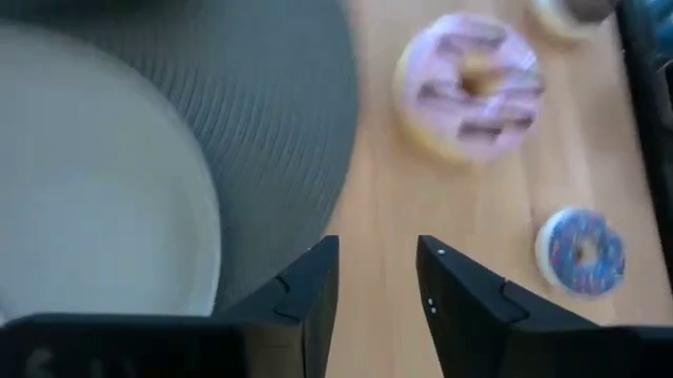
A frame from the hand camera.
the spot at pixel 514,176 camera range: 21.2cm.
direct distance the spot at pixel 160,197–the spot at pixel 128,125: 4.1cm.
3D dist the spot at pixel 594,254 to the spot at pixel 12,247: 29.8cm.
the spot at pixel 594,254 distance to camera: 19.3cm.
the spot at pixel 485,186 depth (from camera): 20.7cm.
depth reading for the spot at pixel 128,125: 17.1cm.
